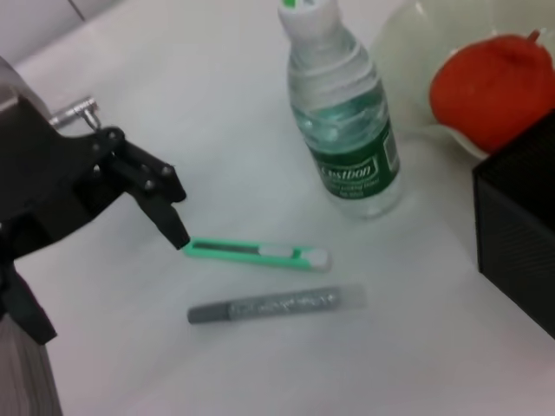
From the image, the width of the grey glue located at column 268, row 305 is estimated at 16 mm.
Relative to the camera, the grey glue located at column 268, row 305 sits at a depth of 368 mm.
The longest side of the grey glue located at column 268, row 305 is approximately 129 mm.
The camera sees the green art knife located at column 256, row 254 at a depth of 401 mm.
